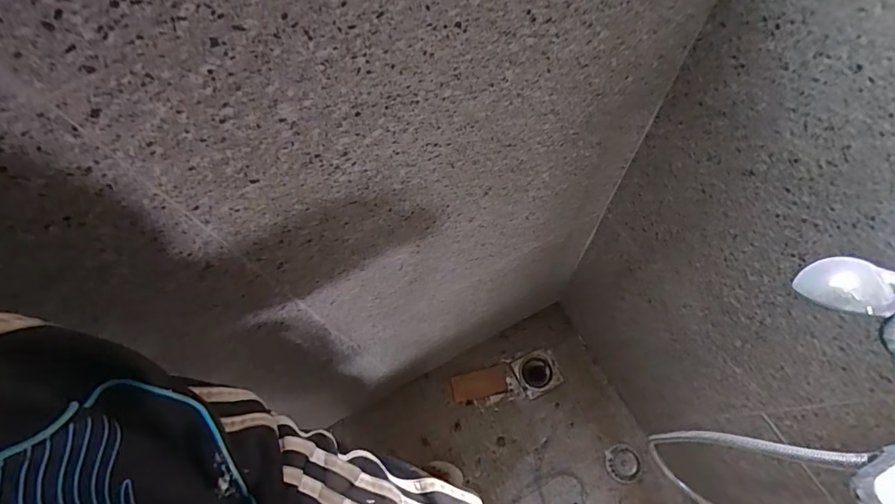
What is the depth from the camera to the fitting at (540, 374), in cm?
132.7
